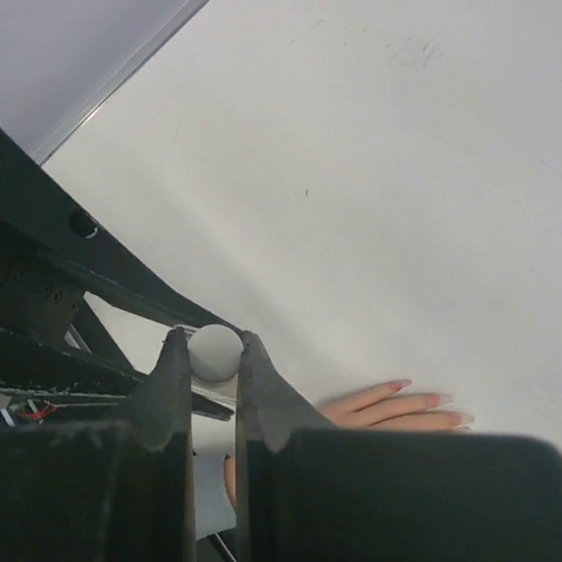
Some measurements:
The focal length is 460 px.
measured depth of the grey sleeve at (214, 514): 398 millimetres.
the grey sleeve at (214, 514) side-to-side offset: 6 millimetres left.
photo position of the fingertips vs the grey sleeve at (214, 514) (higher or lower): Higher.
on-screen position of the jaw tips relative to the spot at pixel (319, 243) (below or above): Below.
